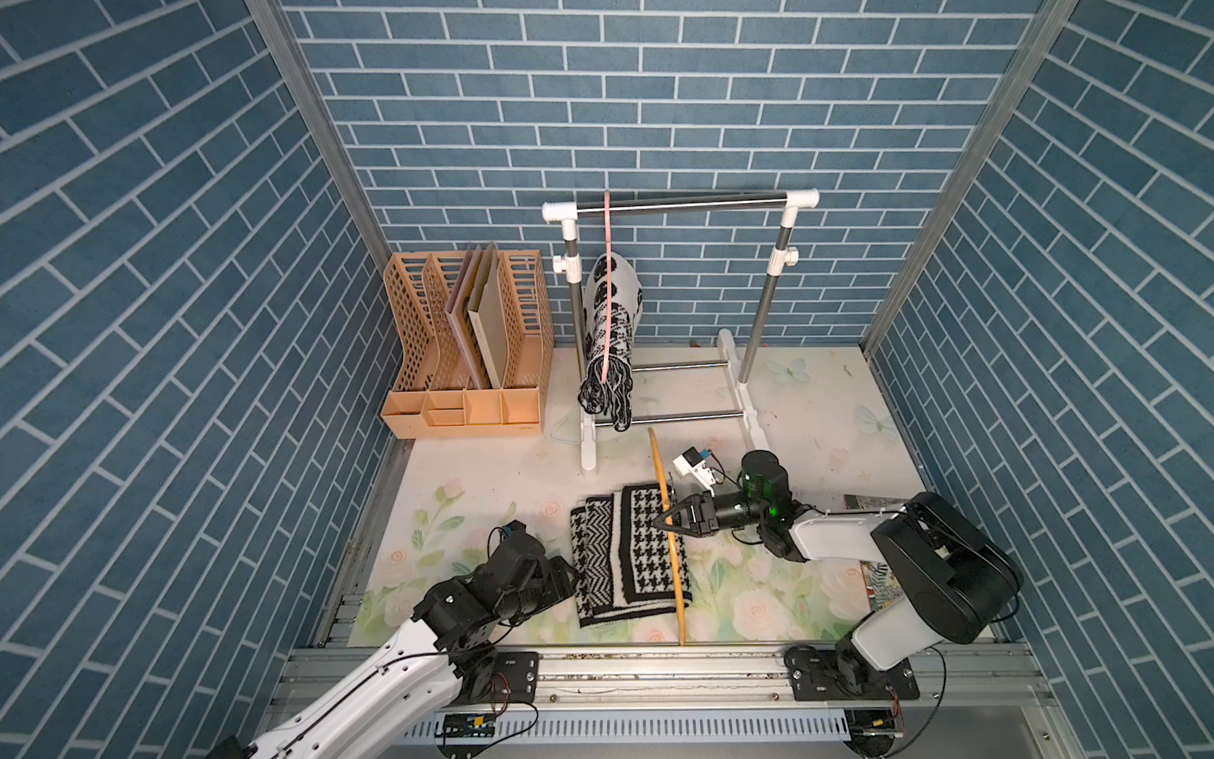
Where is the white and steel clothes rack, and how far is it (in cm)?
(749, 413), 105.2 cm
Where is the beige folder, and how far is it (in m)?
(488, 320), 0.896 m
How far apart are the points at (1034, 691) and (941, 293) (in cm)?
73.5
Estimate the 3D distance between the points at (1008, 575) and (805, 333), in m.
0.86
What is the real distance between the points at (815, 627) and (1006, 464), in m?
0.44
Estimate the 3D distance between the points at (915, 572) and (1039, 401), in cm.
50.3
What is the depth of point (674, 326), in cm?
122.6
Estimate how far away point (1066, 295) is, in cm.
70.8
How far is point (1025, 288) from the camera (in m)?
0.78
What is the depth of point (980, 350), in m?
0.89
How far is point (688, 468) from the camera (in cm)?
79.6
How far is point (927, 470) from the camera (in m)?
1.05
